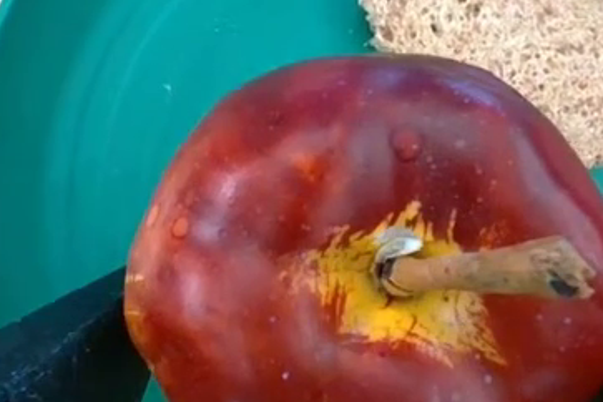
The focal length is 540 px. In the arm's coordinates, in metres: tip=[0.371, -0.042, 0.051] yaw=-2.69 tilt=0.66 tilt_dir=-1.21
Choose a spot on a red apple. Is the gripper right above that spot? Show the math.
Red apple: pixel (377, 268)
Spot straight below the gripper: (348, 275)
Error right in the image ~ 0.000 m
Error up in the image ~ -0.003 m
Image right, in the arm's axes = (cos(yaw), sin(yaw)) = (cos(-2.69), sin(-2.69)) = (-0.900, -0.436)
Image up, in the arm's axes = (-sin(yaw), cos(yaw)) = (0.436, -0.900)
Move = error right * image right + error up * image up = 0.000 * (-0.900, -0.436) + (-0.003) * (0.436, -0.900) = (-0.001, 0.003) m
New position = tip + move = (0.371, -0.042) + (-0.001, 0.003) = (0.370, -0.039) m
Distance to move = sqrt((-0.001)**2 + 0.003**2) = 0.003 m
Lined up (within 0.02 m)? 0.003 < 0.02, so yes
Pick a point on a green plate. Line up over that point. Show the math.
Green plate: pixel (95, 75)
Spot straight below the gripper: (348, 275)
Error right in the image ~ -0.069 m
Error up in the image ~ 0.066 m
Image right, in the arm's axes = (cos(yaw), sin(yaw)) = (cos(-2.69), sin(-2.69)) = (-0.900, -0.436)
Image up, in the arm's axes = (-sin(yaw), cos(yaw)) = (0.436, -0.900)
Move = error right * image right + error up * image up = -0.069 * (-0.900, -0.436) + 0.066 * (0.436, -0.900) = (0.091, -0.029) m
New position = tip + move = (0.371, -0.042) + (0.091, -0.029) = (0.462, -0.071) m
Distance to move = sqrt(0.091**2 + (-0.029)**2) = 0.096 m
Already lined up (within 0.02 m)? 0.096 >= 0.02, so no
